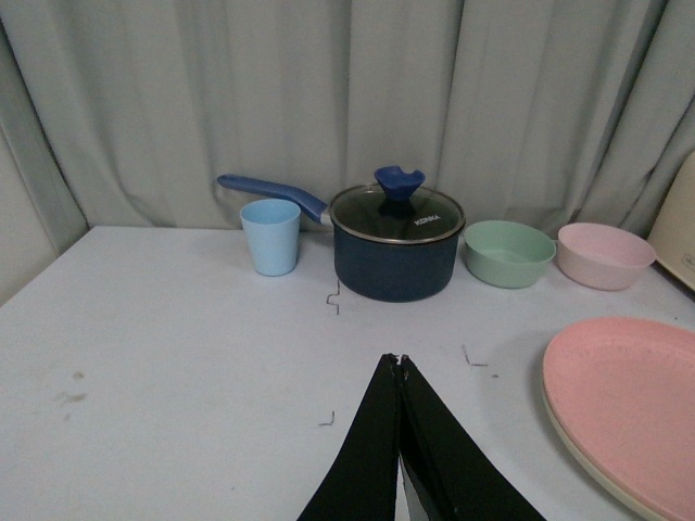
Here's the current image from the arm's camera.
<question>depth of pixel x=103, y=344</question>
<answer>46.8 cm</answer>
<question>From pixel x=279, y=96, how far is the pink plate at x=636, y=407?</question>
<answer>50.8 cm</answer>
